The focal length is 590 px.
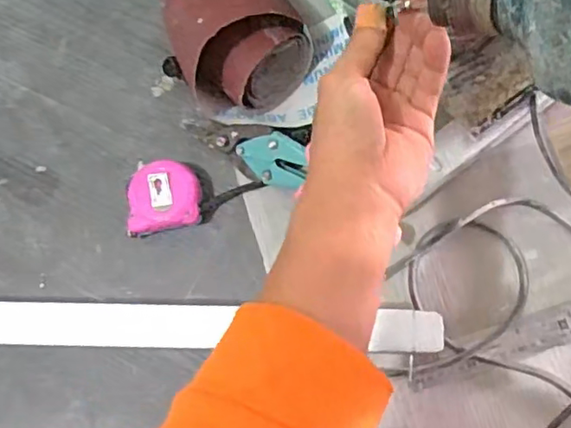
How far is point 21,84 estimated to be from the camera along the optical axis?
63.7cm

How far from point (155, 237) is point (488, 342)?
1.098ft

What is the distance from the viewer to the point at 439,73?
14.47 inches

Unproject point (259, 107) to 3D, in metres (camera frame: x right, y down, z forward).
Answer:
(-0.023, -0.101, 0.574)

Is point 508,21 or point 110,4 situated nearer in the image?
point 508,21

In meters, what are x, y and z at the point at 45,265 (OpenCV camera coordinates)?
(-0.232, 0.051, 0.601)

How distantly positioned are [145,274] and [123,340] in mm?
65

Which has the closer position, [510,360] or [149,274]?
[510,360]

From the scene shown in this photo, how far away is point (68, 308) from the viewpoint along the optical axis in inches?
24.83

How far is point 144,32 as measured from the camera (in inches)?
24.76

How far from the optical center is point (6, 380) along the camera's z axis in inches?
22.82

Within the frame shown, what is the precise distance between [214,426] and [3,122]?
48.7cm

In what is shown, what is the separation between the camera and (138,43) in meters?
0.627

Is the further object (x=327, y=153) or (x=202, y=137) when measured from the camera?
(x=202, y=137)

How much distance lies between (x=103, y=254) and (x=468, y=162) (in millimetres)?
360

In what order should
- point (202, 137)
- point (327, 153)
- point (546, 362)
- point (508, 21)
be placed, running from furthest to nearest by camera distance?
point (202, 137) > point (546, 362) > point (327, 153) > point (508, 21)

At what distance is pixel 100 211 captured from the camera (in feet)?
1.987

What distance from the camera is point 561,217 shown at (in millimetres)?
544

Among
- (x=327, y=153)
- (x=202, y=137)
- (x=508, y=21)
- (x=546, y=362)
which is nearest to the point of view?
(x=508, y=21)

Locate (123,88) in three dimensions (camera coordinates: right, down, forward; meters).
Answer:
(-0.162, -0.126, 0.622)

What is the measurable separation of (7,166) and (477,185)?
0.463 m

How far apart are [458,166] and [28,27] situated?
46.0 centimetres

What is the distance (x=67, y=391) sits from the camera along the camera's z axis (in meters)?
0.573
